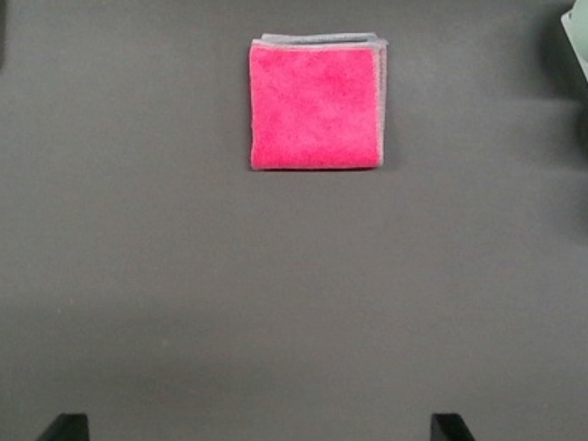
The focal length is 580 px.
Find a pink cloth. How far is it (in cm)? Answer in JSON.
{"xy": [318, 104], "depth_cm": 52.7}
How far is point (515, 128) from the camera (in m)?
0.54
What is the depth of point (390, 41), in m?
0.53
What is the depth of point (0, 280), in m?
0.59
